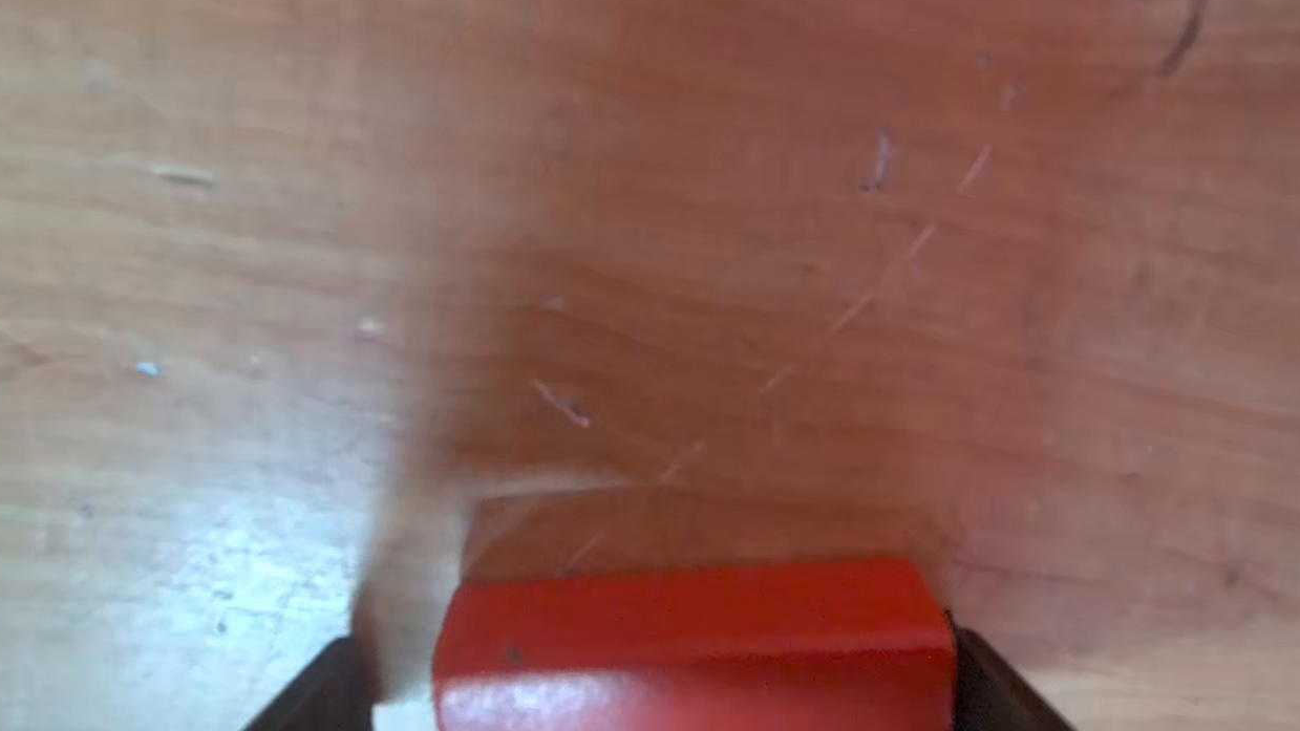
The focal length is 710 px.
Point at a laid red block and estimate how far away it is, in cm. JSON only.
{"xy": [684, 712], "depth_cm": 8.6}
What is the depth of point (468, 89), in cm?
8.5
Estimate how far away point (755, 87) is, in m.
0.085
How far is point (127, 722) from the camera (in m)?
0.105
